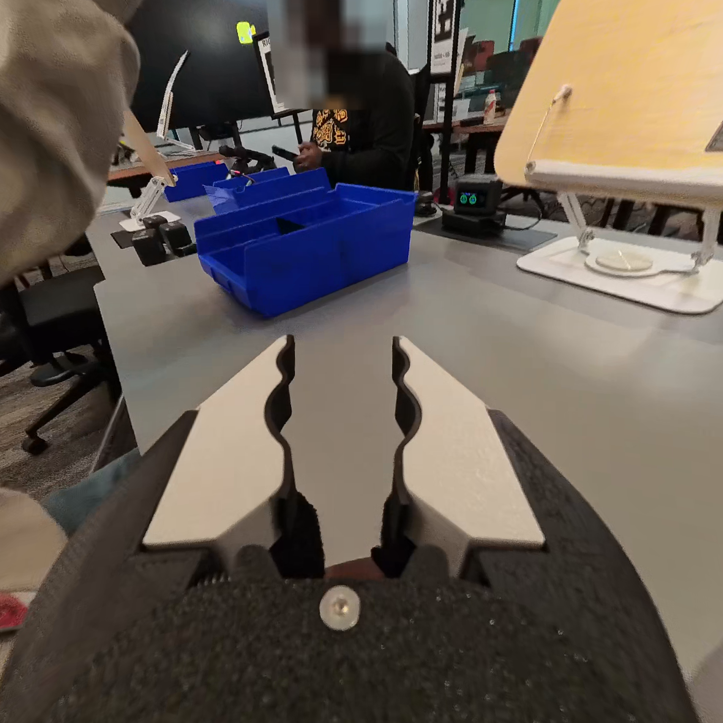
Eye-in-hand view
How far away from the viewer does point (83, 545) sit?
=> It's about 58 mm away.
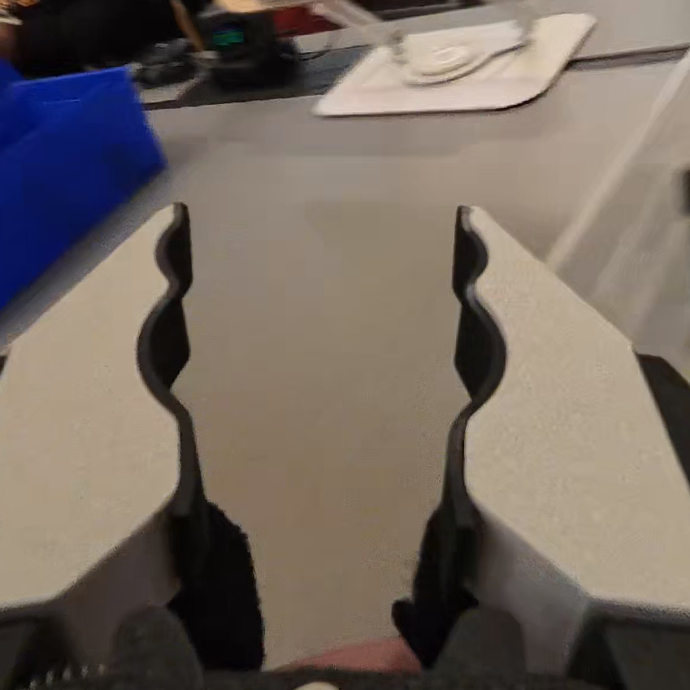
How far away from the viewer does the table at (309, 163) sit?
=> It's about 544 mm away.
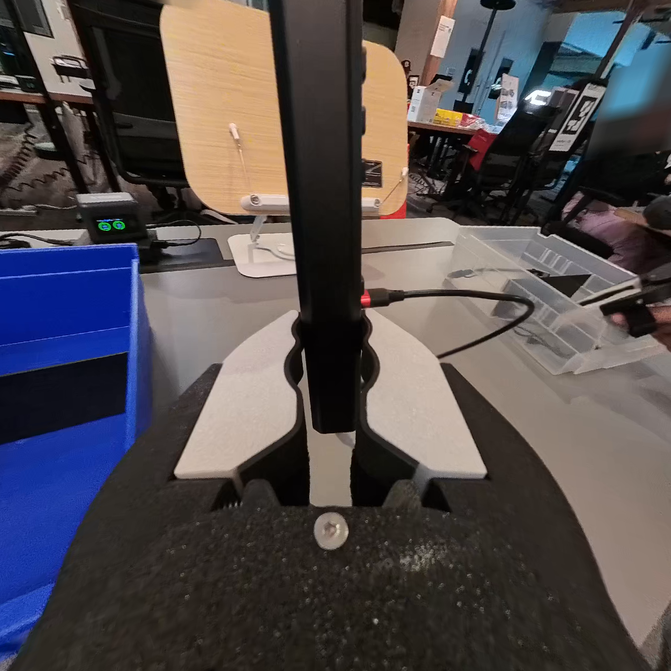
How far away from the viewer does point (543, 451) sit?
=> It's about 304 mm away.
